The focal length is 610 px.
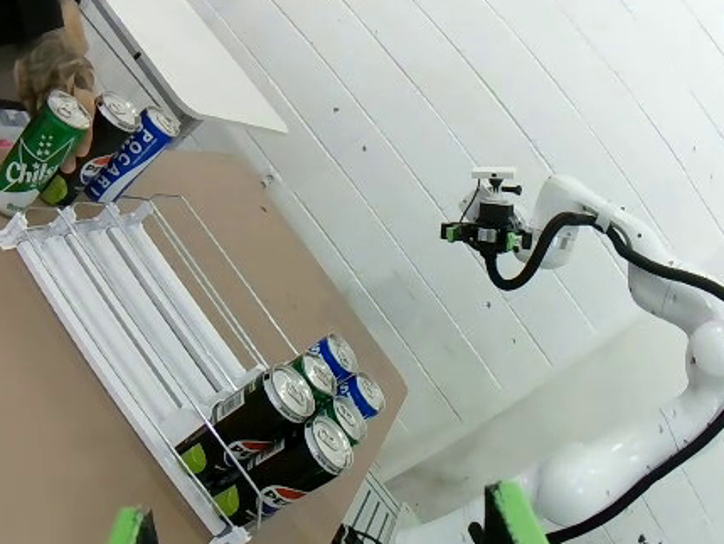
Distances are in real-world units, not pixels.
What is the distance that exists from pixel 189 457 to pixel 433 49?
1755 mm

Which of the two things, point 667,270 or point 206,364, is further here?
point 667,270

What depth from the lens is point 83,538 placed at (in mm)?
408

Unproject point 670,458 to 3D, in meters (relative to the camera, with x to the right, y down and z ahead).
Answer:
(0.491, 0.285, 0.847)

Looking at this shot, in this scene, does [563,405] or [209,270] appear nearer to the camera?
[209,270]

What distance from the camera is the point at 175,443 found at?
0.55 meters

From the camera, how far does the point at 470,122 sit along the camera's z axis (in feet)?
6.44

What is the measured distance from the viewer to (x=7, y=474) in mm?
386

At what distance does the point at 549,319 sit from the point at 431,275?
42.3cm

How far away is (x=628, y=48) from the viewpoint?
1782 millimetres

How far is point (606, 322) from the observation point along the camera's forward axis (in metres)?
1.91

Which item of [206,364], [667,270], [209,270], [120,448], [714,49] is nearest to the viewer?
[120,448]

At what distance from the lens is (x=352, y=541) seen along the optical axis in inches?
36.26

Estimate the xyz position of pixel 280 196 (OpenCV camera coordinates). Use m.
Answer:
(-0.288, -0.271, 2.152)

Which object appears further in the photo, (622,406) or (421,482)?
(421,482)

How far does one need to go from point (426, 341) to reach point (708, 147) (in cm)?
116.5

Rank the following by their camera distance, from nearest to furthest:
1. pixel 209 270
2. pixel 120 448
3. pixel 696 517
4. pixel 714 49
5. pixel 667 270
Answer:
pixel 120 448
pixel 209 270
pixel 667 270
pixel 714 49
pixel 696 517

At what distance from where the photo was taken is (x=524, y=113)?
6.271 feet

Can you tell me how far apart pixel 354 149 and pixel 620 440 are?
1435 millimetres

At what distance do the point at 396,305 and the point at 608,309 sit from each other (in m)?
0.72

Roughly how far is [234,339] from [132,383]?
23.0cm

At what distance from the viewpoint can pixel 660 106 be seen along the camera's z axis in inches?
69.88

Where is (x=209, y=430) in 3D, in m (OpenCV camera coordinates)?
(-0.133, 0.138, 0.511)
